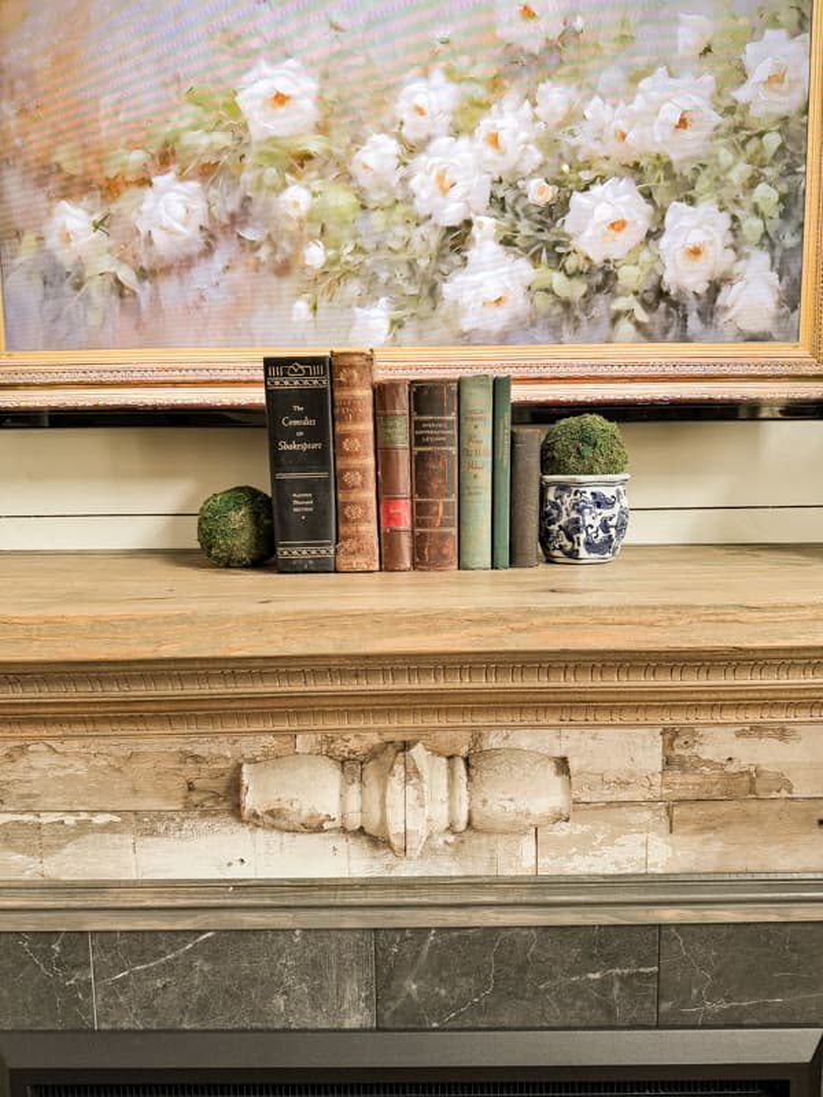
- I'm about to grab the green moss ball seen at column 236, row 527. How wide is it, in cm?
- 8.2 cm
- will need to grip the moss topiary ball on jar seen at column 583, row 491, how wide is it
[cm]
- 9.0 cm
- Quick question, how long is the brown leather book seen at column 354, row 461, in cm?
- 22.7 cm
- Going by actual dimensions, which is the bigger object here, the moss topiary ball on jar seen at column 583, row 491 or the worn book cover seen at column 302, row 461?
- the worn book cover
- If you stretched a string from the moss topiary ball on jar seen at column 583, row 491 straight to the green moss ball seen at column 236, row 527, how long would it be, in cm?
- 37.3 cm
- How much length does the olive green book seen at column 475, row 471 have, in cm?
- 20.1 cm
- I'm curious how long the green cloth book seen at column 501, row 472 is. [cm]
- 20.0 cm
